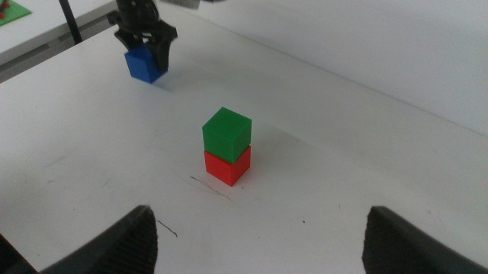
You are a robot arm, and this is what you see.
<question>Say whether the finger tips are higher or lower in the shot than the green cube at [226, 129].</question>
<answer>lower</answer>
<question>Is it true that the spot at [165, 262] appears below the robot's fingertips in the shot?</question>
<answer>yes</answer>
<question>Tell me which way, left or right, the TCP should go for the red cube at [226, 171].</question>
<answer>left</answer>
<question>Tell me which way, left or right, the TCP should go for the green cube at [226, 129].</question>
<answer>left</answer>
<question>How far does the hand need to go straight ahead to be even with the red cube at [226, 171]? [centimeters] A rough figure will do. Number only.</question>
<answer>36</answer>
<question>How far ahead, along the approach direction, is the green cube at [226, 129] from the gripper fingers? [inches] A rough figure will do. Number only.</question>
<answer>13</answer>
